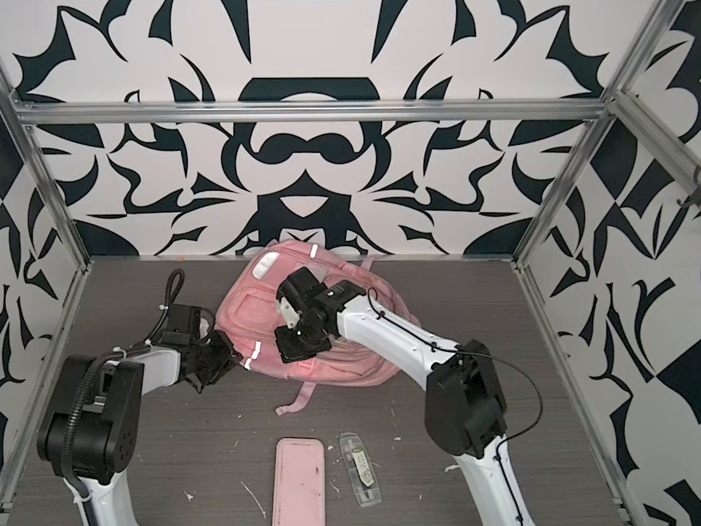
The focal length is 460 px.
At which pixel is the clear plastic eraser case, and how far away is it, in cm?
(356, 455), 88.4 cm
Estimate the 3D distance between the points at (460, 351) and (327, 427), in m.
0.419
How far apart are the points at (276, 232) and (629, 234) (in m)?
0.766
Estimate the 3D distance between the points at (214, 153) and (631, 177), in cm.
84.8
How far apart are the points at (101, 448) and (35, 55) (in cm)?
78.1
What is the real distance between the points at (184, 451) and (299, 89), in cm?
76.6
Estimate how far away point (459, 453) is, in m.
0.598
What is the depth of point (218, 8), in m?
0.822
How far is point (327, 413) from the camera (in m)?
0.961
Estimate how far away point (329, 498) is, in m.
0.847
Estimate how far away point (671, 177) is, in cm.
77.8
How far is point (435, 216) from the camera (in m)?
1.214
